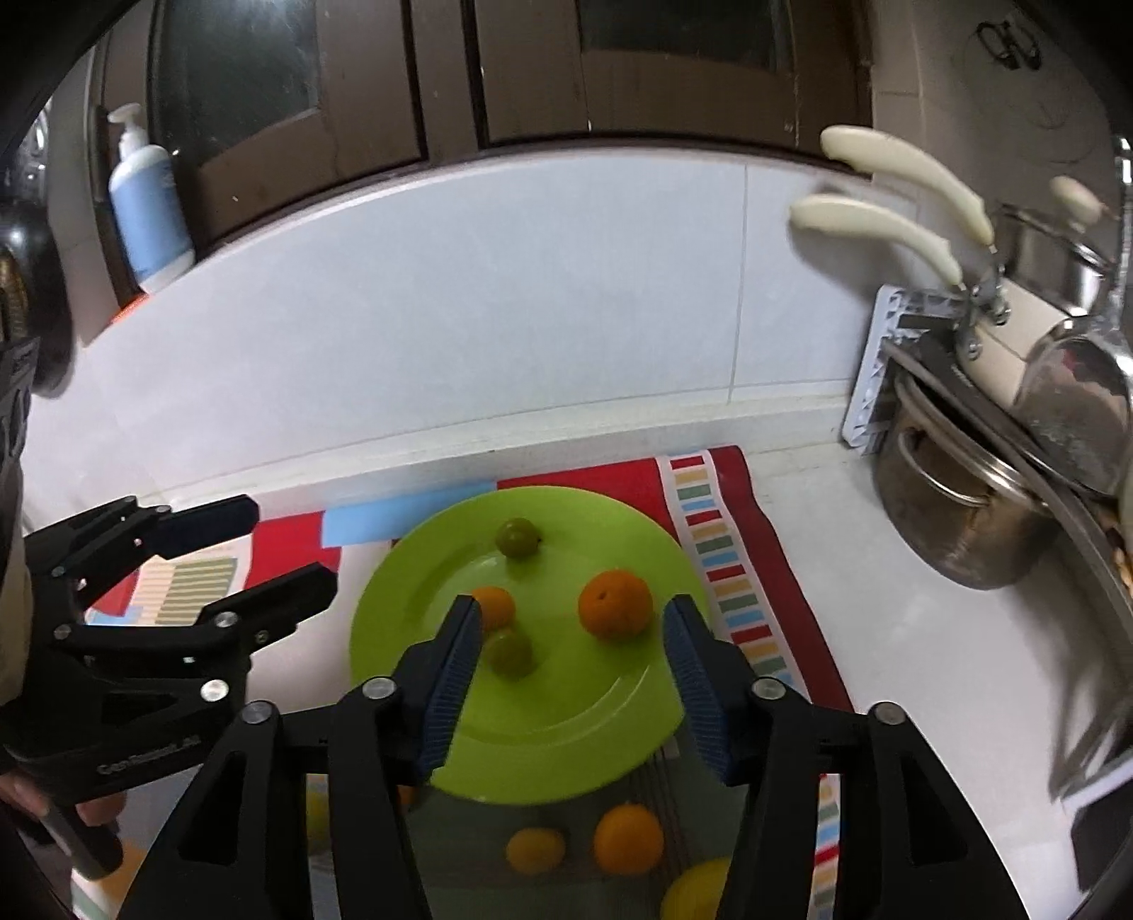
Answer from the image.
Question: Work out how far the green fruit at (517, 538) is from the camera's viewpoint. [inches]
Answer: I'd estimate 11.3 inches.

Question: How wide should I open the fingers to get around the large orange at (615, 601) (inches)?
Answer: I'd estimate 1.6 inches.

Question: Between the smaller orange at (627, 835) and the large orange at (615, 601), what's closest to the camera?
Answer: Pretty sure it's the smaller orange.

